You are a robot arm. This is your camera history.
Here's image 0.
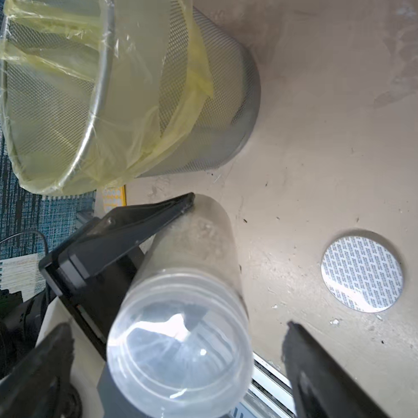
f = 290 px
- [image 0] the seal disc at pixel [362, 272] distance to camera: 34.0 cm
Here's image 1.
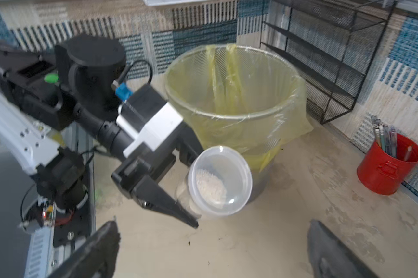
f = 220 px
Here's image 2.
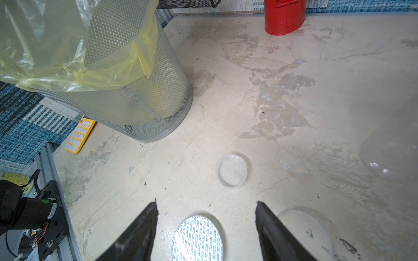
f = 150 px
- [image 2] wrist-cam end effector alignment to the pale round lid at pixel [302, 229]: right: 12.5 cm and down: 11.0 cm
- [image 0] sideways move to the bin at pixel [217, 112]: right: 4.4 cm
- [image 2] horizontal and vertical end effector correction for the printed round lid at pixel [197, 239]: left: 1.5 cm and down: 15.7 cm
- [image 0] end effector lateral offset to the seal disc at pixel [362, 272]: right: 21.5 cm
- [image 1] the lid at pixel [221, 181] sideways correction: right: 0.5 cm
